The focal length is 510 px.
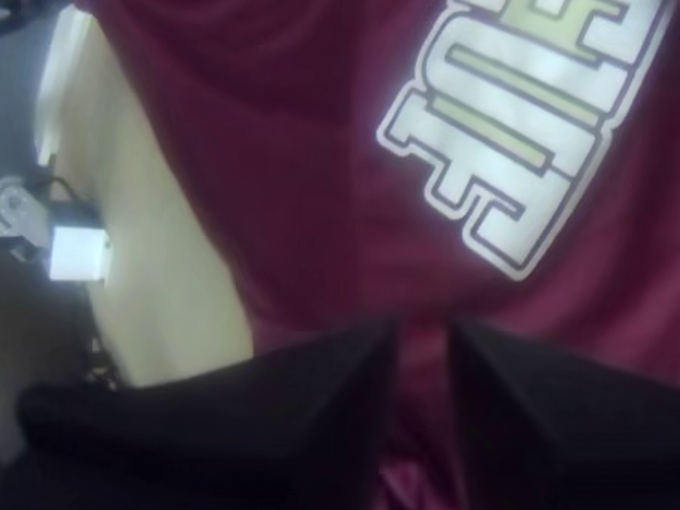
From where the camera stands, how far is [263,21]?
0.925ft

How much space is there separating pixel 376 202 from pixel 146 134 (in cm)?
27.0

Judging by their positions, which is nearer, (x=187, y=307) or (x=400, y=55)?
(x=400, y=55)

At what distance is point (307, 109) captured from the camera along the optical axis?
0.825ft

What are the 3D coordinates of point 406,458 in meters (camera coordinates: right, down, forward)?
(0.024, 0.083, 0.196)

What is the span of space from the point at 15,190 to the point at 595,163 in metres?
0.49

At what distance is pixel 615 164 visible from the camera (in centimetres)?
14.7

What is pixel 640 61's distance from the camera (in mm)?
138

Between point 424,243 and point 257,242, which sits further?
point 257,242

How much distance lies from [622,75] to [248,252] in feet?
0.67

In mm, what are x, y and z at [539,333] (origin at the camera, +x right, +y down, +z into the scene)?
(68, 29, 168)

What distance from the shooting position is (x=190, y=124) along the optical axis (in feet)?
1.06

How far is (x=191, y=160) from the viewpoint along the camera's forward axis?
32.1cm

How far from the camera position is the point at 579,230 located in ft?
0.51

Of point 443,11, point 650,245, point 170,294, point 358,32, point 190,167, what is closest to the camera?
point 650,245

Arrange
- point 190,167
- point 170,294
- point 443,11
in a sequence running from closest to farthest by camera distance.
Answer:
1. point 443,11
2. point 190,167
3. point 170,294

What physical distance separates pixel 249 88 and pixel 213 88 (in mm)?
39

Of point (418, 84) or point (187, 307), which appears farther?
point (187, 307)

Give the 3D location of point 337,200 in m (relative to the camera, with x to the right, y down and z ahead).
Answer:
(-0.001, -0.025, 0.234)

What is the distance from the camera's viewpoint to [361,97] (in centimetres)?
22.6

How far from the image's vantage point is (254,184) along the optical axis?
10.88 inches

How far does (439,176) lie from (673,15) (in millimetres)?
108

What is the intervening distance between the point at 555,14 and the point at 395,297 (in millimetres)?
129
